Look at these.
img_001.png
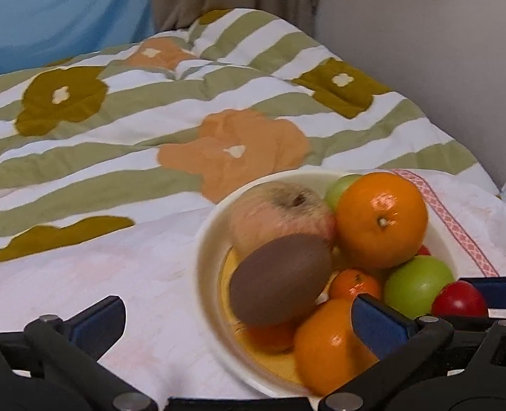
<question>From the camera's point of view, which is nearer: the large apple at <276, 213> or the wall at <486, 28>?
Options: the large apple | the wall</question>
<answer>the large apple</answer>
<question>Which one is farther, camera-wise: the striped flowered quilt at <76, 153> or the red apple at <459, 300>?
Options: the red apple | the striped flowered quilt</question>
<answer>the striped flowered quilt</answer>
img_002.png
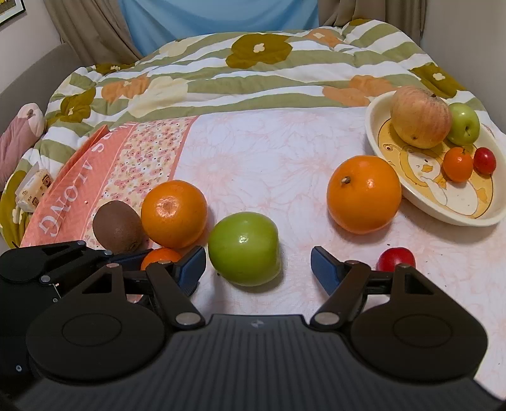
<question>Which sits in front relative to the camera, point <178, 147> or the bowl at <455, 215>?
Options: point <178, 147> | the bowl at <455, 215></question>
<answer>the bowl at <455, 215></answer>
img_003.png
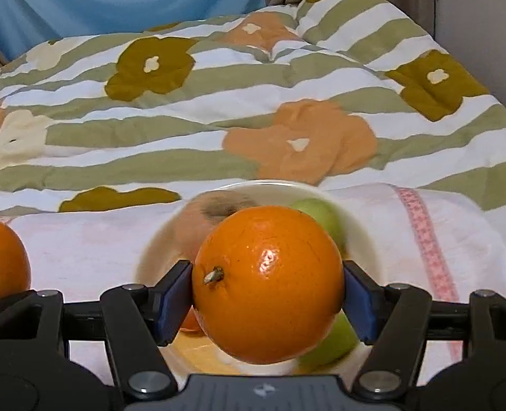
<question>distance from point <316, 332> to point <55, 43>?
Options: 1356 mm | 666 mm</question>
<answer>1356 mm</answer>
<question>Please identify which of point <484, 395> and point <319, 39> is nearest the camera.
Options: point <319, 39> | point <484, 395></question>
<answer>point <484, 395></answer>
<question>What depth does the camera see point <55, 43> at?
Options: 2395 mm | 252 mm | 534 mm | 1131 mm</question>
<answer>1131 mm</answer>
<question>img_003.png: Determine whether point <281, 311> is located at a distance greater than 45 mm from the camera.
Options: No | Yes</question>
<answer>Yes</answer>
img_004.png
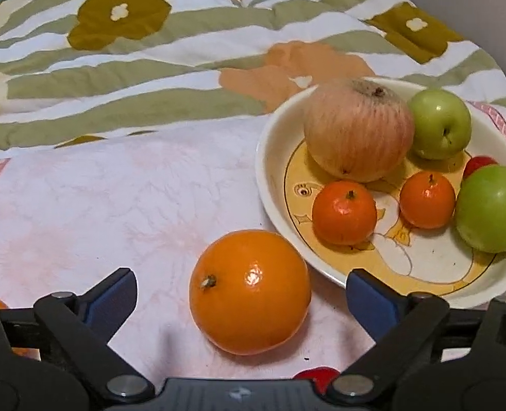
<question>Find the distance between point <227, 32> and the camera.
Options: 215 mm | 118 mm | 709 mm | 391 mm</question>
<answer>709 mm</answer>
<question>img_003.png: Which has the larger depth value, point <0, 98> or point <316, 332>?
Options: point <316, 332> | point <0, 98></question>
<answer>point <0, 98></answer>
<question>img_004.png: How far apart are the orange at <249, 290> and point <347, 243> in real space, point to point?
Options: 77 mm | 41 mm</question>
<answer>77 mm</answer>
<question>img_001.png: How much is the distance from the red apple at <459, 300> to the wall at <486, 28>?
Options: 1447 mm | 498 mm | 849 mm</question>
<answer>849 mm</answer>
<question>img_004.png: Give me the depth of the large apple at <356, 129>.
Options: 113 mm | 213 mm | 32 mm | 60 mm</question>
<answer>213 mm</answer>
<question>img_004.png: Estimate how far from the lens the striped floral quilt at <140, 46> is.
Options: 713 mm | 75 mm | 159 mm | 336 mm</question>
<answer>713 mm</answer>
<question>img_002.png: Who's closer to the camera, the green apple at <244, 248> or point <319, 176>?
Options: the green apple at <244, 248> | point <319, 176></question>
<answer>the green apple at <244, 248></answer>
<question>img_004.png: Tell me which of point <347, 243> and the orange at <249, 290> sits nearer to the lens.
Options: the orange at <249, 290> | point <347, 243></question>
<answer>the orange at <249, 290></answer>
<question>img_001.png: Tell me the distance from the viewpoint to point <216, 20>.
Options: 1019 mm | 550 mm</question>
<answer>1019 mm</answer>
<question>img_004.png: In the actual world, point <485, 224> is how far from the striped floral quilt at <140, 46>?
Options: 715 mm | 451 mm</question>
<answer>715 mm</answer>
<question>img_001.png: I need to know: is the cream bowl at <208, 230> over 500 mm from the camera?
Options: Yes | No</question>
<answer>No</answer>
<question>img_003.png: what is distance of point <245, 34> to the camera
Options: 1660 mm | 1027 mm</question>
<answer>1027 mm</answer>
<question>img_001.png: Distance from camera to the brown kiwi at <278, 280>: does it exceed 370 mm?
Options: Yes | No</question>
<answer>No</answer>
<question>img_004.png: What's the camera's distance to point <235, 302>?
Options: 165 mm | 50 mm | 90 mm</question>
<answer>165 mm</answer>
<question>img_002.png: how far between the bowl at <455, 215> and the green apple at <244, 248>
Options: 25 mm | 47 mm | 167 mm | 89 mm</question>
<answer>167 mm</answer>
